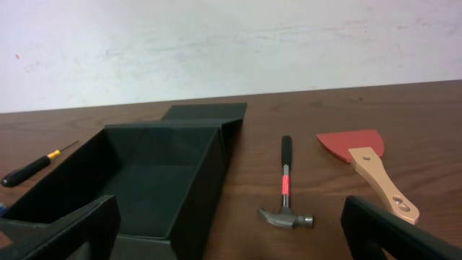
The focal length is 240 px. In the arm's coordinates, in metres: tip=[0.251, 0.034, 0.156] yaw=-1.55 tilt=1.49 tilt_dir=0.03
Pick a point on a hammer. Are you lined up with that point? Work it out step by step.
Hammer: pixel (284, 219)
Spot straight below the gripper: below the picture
Error right in the picture: about 0.039 m
Error up in the picture: about 0.118 m
Picture right, in the arm's axes = (cos(yaw), sin(yaw)) = (cos(-1.55), sin(-1.55)) = (0.021, -1.000)
Picture up, in the arm's axes = (-sin(yaw), cos(yaw)) = (1.000, 0.021)
Move = error right * picture right + error up * picture up = 0.039 * (0.021, -1.000) + 0.118 * (1.000, 0.021) = (0.119, -0.037) m
New position = tip + move = (0.251, 0.034) + (0.119, -0.037) = (0.370, -0.003) m
Length of the move = sqrt(0.119^2 + (-0.037)^2) = 0.125 m
Lined up (within 0.02 m)? 0.125 >= 0.02, so no
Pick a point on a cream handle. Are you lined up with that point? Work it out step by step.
Cream handle: pixel (366, 162)
Spot straight below the gripper: below the picture
Error right in the picture: about 0.167 m
Error up in the picture: about 0.194 m
Picture right, in the arm's axes = (cos(yaw), sin(yaw)) = (cos(-1.55), sin(-1.55)) = (0.021, -1.000)
Picture up, in the arm's axes = (-sin(yaw), cos(yaw)) = (1.000, 0.021)
Move = error right * picture right + error up * picture up = 0.167 * (0.021, -1.000) + 0.194 * (1.000, 0.021) = (0.198, -0.163) m
New position = tip + move = (0.251, 0.034) + (0.198, -0.163) = (0.449, -0.129) m
Length of the move = sqrt(0.198^2 + (-0.163)^2) = 0.256 m
Lined up (within 0.02 m)? 0.256 >= 0.02, so no
